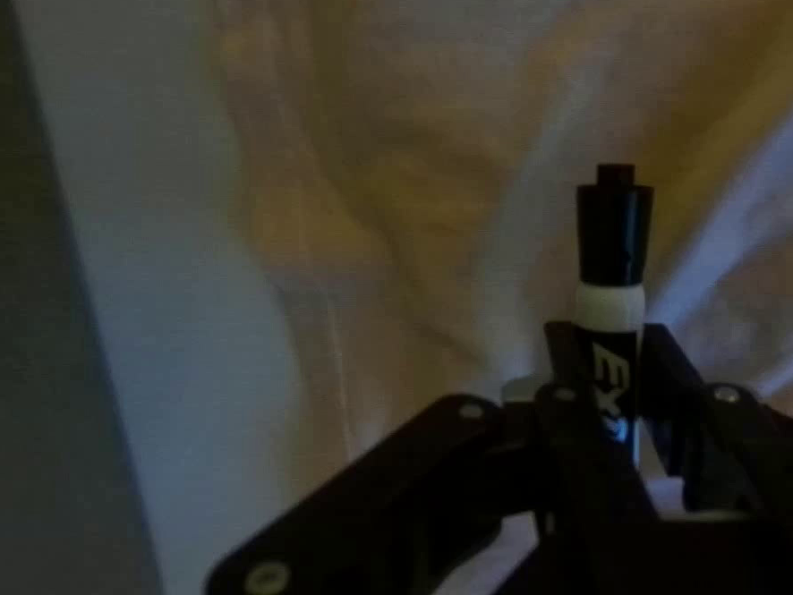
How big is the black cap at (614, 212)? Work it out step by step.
True span ~ 2.8 cm
Edge pixels: (614, 164), (614, 285)
Apparent span = 285 - 164 = 121 px
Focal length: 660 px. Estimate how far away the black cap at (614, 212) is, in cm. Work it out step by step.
Distance = focal length * true span / apparent span = 660 * 2.8 / 121 = 15.3 cm
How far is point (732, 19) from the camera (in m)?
0.16
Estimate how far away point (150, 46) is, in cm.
22.9
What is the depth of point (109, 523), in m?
0.29
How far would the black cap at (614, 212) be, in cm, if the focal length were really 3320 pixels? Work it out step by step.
Distance = focal length * true span / apparent span = 3320 * 2.8 / 121 = 76.8 cm
